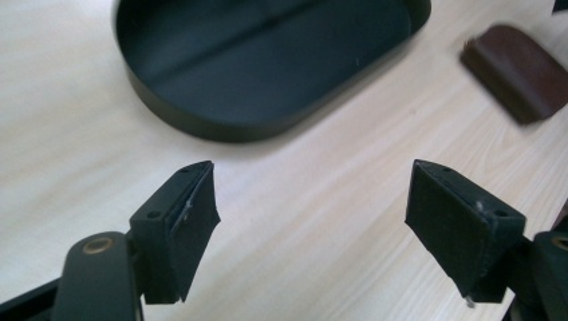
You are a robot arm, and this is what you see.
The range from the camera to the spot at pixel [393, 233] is 0.206 m.
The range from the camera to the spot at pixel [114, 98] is 0.189 m.
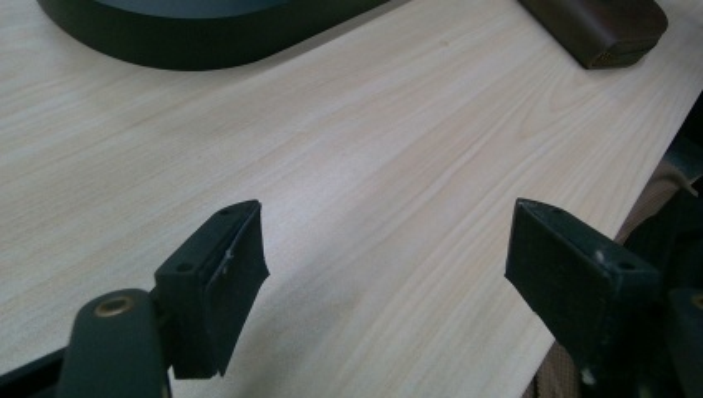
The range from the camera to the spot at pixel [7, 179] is 0.135 m.
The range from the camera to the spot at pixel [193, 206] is 0.147 m.
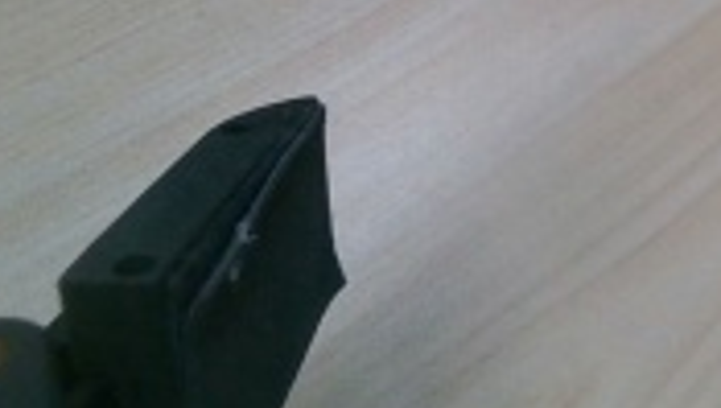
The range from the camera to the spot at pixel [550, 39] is 0.169 m.
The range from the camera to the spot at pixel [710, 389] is 0.146 m.
